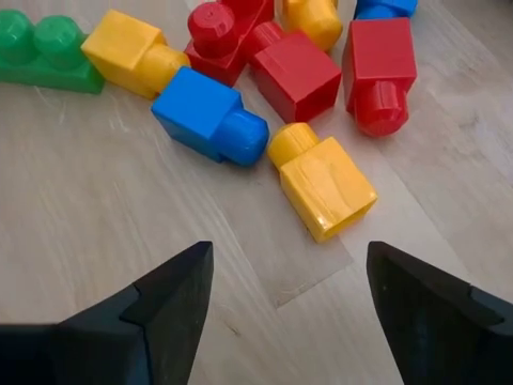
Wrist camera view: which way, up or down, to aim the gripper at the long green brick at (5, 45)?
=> up
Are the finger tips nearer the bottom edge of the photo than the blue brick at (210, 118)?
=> yes
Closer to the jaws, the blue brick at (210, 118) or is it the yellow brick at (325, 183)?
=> the yellow brick
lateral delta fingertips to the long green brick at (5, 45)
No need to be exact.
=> left by 0.16 meters
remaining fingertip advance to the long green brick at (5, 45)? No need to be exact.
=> 0.13 meters
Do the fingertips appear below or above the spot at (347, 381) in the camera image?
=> above
